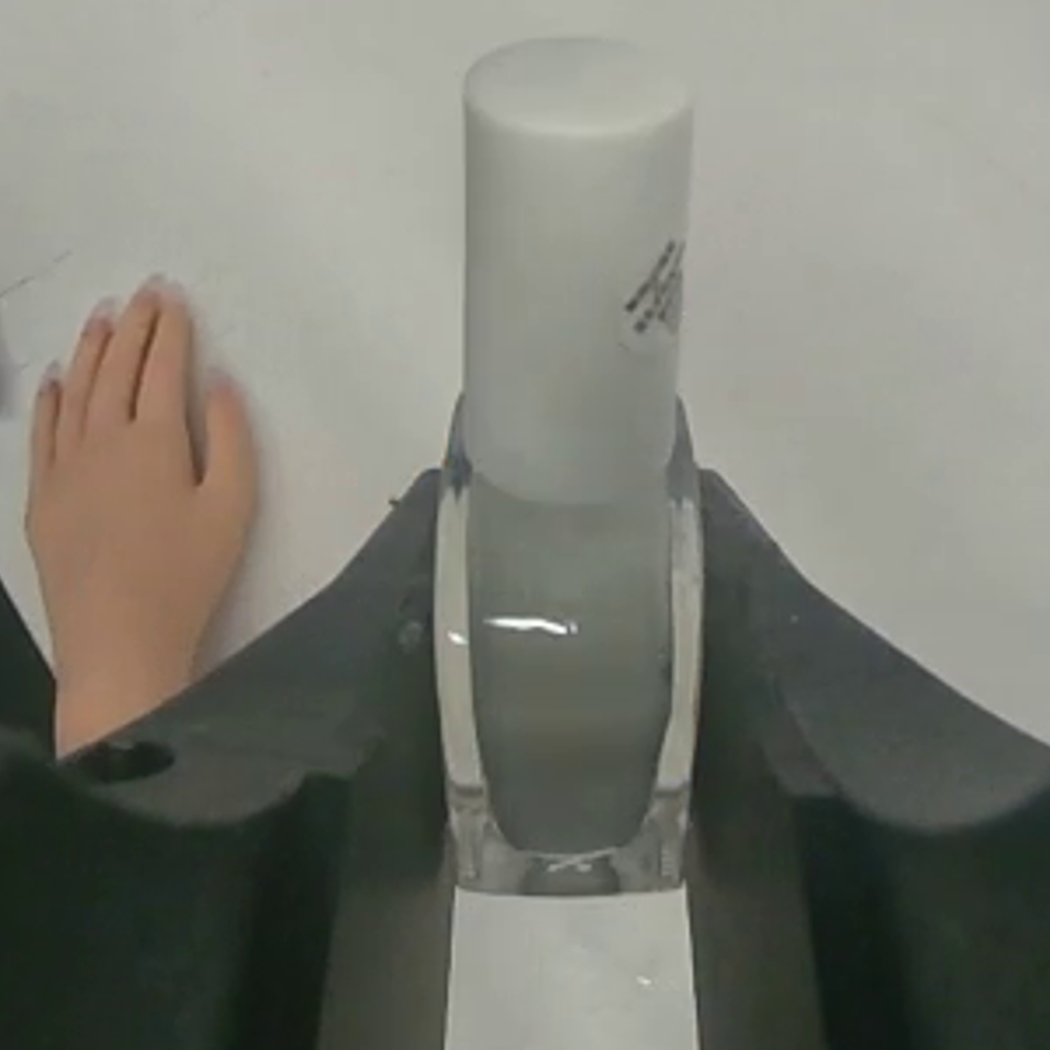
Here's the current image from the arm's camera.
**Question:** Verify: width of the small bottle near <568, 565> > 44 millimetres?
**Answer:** Nope.

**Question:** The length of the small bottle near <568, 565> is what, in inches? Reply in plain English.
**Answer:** In real life, the small bottle near <568, 565> is about 2.7 inches long.

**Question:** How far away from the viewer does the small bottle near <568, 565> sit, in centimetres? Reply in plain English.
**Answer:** The small bottle near <568, 565> is at a depth of 10.3 centimetres.

